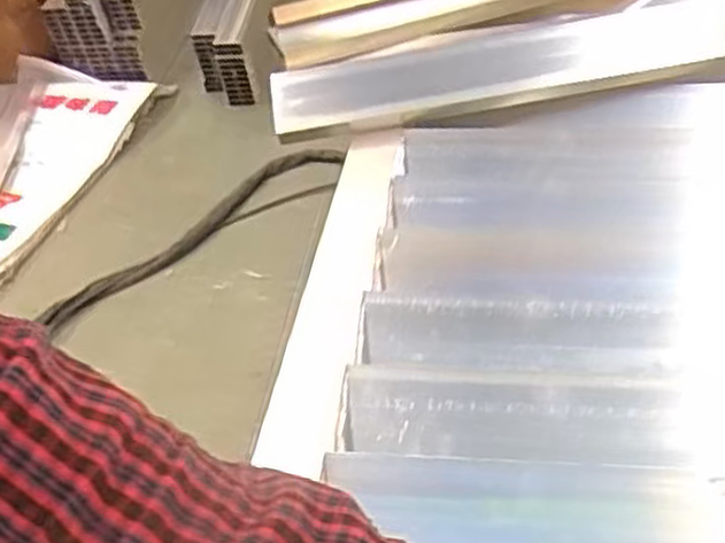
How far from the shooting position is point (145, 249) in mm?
2138

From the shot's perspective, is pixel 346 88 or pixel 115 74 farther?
pixel 115 74

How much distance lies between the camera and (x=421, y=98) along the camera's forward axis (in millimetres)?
843

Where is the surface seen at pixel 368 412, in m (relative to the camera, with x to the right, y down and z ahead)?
(0.005, 0.106, 0.629)

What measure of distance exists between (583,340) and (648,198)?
0.171m

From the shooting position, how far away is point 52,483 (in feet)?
1.003

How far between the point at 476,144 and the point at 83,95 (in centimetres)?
182.4

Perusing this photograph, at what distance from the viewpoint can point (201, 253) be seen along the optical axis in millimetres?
1886

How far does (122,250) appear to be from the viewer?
2.170 metres

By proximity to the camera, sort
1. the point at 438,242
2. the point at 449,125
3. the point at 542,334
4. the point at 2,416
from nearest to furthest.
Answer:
the point at 2,416
the point at 542,334
the point at 438,242
the point at 449,125

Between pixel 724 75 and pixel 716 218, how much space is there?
0.206 metres

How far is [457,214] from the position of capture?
773 mm

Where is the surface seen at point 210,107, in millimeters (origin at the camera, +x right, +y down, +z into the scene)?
(-414, -453, 2367)

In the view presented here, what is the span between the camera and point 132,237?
2.182 metres

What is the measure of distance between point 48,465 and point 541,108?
65.2 cm

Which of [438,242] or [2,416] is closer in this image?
[2,416]

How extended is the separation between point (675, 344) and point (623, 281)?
72mm

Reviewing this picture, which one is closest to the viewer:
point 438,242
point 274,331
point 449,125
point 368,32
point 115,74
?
point 438,242

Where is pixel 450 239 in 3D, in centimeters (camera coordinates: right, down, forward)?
(7.9, -2.9, 73.8)

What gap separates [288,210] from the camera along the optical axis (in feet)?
6.765

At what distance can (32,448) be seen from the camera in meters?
0.305

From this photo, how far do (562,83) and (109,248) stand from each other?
5.249ft

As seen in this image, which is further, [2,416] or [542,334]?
[542,334]
